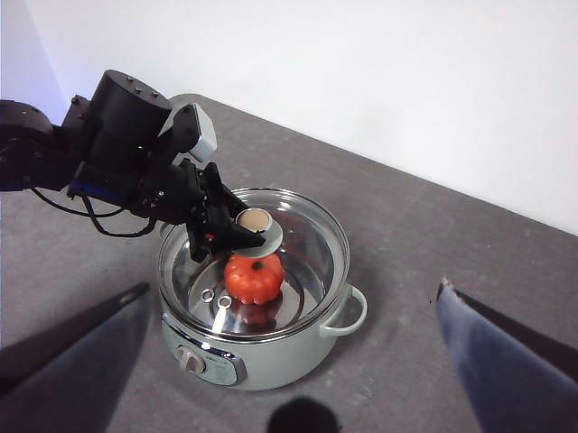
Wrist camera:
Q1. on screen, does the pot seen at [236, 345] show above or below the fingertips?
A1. below

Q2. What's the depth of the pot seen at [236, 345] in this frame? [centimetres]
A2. about 43.6 centimetres

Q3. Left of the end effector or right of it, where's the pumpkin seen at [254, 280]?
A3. left

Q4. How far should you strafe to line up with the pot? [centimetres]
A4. left by 6.4 centimetres

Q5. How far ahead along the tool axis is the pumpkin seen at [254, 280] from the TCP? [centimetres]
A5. about 35.5 centimetres

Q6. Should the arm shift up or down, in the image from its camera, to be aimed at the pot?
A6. down

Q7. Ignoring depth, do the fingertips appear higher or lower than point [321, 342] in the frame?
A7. higher

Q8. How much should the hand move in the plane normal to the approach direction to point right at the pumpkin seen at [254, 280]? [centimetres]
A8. left by 5.5 centimetres / down by 20.3 centimetres

